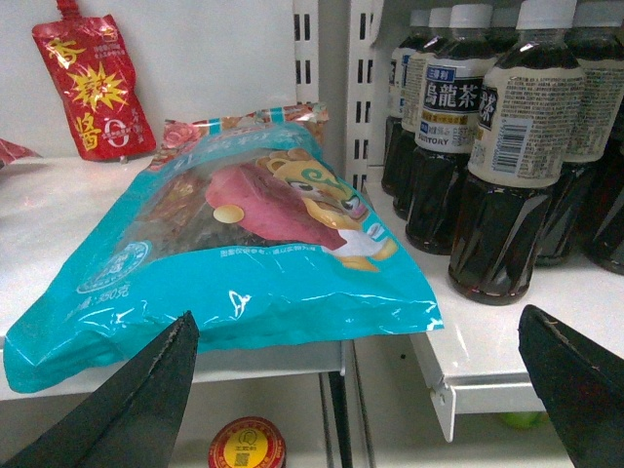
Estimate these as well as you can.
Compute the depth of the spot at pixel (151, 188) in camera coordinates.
approximately 34.7cm
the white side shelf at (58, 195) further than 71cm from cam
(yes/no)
no
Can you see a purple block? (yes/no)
no
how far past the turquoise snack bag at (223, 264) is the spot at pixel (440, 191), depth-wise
approximately 14.8cm
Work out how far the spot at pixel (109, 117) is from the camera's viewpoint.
approximately 45.4cm
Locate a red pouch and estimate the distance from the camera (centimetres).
(91, 89), 44.3cm
